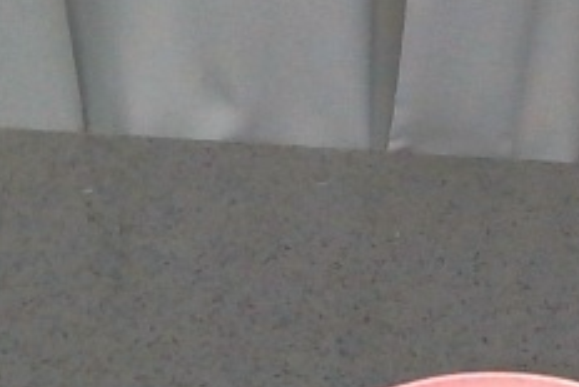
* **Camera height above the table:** 338 millimeters
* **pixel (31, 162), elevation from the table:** 0 millimeters
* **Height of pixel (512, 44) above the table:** 84 millimeters
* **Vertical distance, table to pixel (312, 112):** 26 millimeters
